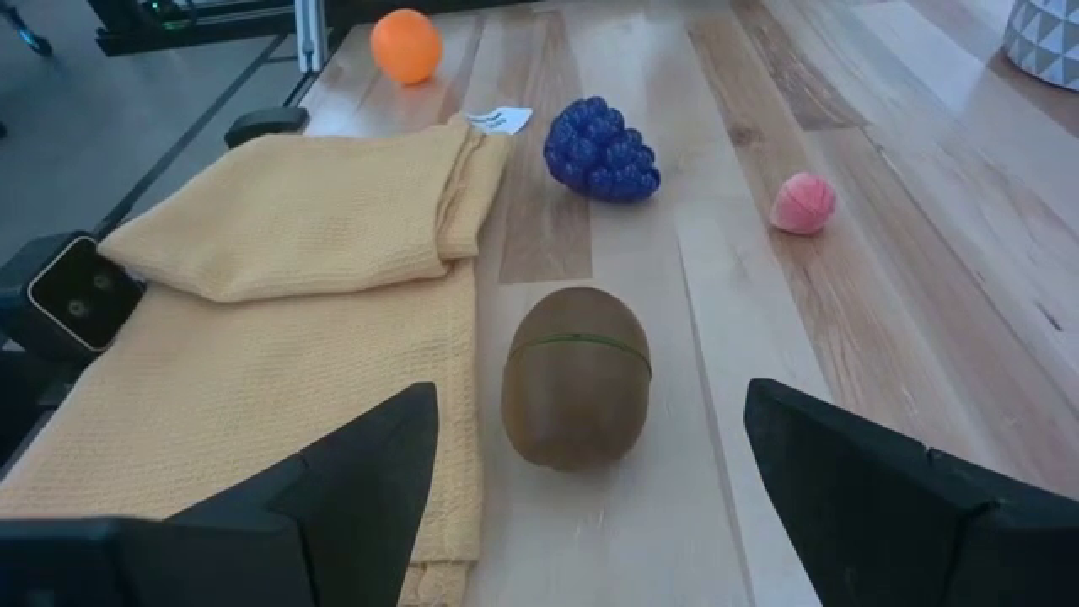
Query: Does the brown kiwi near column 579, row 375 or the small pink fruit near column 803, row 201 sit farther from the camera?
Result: The small pink fruit.
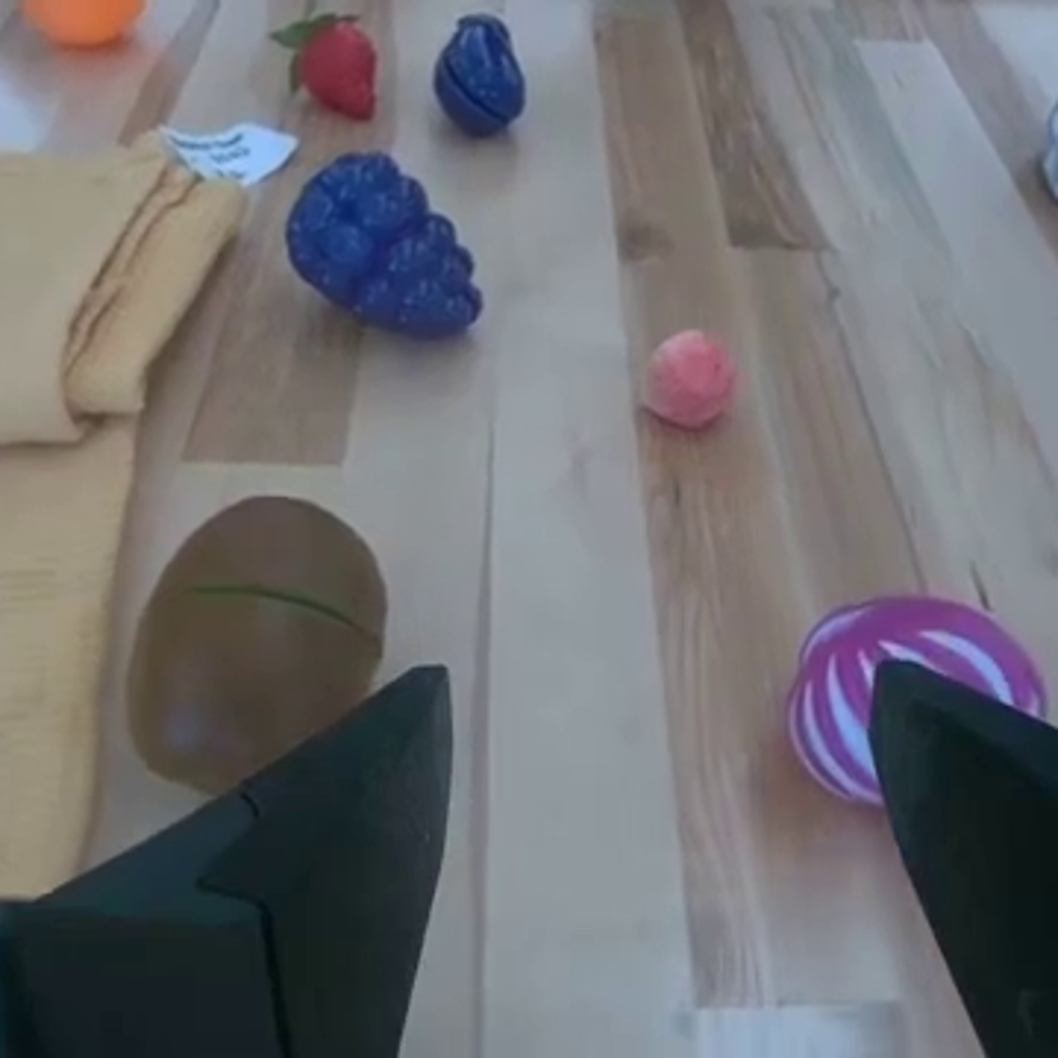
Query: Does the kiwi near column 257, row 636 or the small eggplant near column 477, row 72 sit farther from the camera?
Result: The small eggplant.
